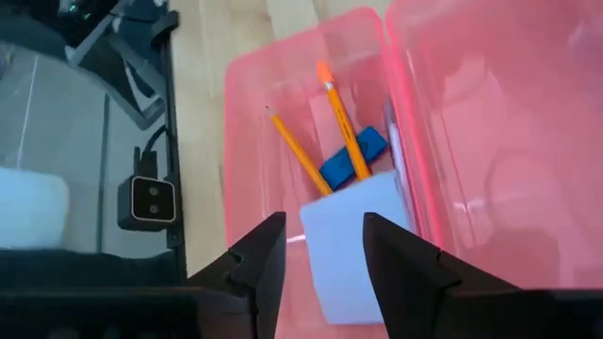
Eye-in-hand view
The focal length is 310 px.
Q: Of the gripper's right or left sides in the wrist camera view, which one has the blue eraser at (373, 144)?
A: right
Q: Plotting raw top-origin pixel (x, y) centers on a standard y-up chart, which point sits nearer the chart's bottom, the lavender notepad at (353, 239) or the blue eraser at (373, 144)?
A: the blue eraser
